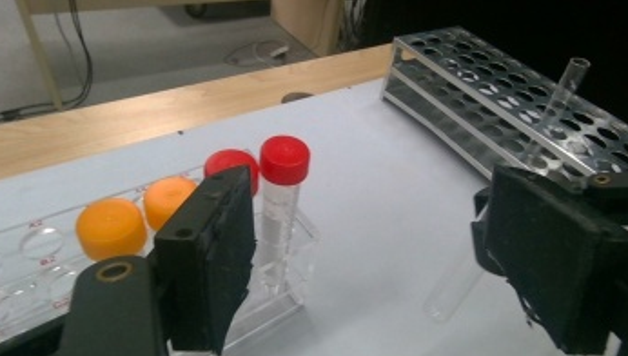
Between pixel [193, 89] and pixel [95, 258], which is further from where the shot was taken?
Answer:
Pixel [193, 89].
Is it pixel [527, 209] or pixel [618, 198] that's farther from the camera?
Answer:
Pixel [618, 198].
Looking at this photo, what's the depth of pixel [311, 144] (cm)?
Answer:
37.5 cm.
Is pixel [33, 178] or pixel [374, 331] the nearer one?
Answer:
Pixel [374, 331].
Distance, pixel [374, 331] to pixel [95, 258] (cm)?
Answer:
17.3 cm.
